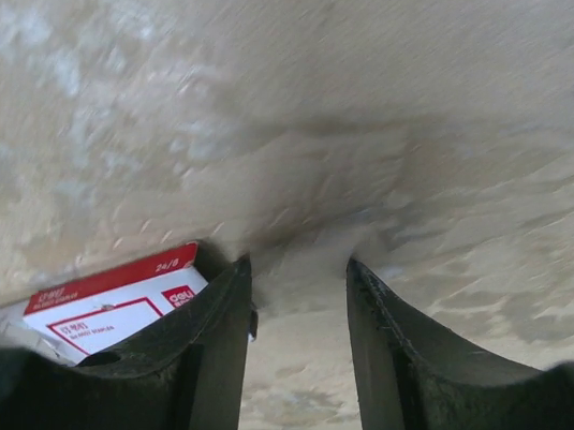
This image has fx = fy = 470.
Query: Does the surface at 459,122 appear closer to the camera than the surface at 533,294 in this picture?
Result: Yes.
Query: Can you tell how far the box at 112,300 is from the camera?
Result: 6 inches.
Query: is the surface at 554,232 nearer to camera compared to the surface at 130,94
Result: No.
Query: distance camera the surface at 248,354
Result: I'd say 7 inches.
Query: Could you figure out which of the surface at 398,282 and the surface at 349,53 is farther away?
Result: That would be the surface at 398,282.
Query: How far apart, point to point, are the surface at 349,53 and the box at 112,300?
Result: Around 4 inches.
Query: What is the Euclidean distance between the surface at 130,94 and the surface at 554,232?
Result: approx 5 inches
